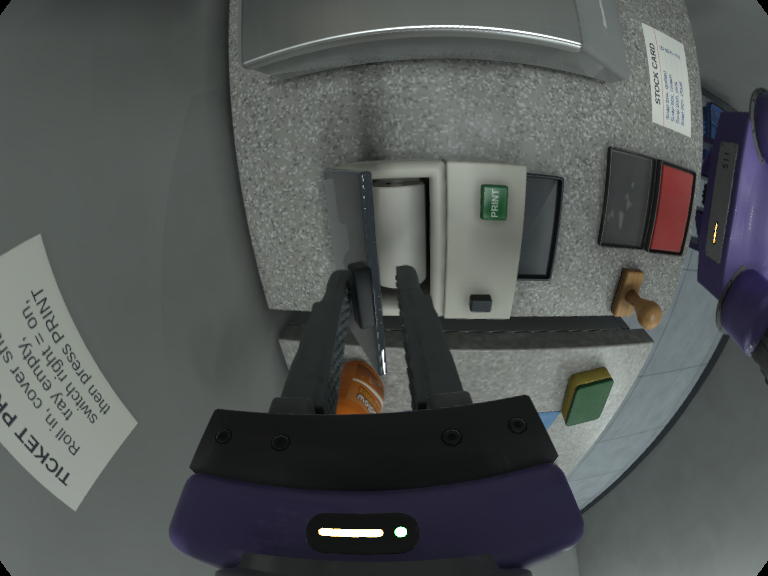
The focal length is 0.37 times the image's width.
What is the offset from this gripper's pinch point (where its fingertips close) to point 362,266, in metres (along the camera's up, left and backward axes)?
(0.006, 0.004, 0.027)

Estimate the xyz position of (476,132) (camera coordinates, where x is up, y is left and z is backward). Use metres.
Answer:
(0.145, -0.086, -0.228)

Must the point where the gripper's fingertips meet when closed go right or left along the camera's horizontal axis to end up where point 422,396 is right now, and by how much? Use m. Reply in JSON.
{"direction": "right", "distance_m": 0.017}

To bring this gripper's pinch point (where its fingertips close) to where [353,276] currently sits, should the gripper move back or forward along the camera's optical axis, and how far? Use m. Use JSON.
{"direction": "back", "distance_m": 0.029}

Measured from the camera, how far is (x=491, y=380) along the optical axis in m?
0.360

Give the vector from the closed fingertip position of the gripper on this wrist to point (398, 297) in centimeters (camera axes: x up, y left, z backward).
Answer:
(-0.9, -1.3, 2.8)

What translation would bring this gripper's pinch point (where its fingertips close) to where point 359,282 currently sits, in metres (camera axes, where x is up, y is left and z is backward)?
(-0.002, 0.006, 0.028)

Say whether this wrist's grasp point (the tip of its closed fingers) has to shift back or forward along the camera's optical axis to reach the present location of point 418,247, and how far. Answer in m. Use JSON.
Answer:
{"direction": "forward", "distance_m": 0.069}

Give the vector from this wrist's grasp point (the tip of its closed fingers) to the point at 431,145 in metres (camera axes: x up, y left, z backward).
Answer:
(0.129, -0.051, -0.073)

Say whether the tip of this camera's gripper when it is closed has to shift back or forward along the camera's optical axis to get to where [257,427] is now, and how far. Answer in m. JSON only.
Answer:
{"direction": "back", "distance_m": 0.112}

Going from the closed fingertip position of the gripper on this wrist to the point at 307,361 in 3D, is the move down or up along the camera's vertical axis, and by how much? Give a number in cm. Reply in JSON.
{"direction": "down", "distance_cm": 3.0}

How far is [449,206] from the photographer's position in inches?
7.73

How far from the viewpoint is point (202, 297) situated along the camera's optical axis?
0.244m

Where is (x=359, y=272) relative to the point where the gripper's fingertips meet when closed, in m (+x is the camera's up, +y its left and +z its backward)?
(0.003, 0.006, 0.030)

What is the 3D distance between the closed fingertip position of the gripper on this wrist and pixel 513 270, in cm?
11.8

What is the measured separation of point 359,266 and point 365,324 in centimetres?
3.3

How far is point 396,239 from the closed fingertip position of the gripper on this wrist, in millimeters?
70

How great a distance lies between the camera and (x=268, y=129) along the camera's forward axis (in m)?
0.253
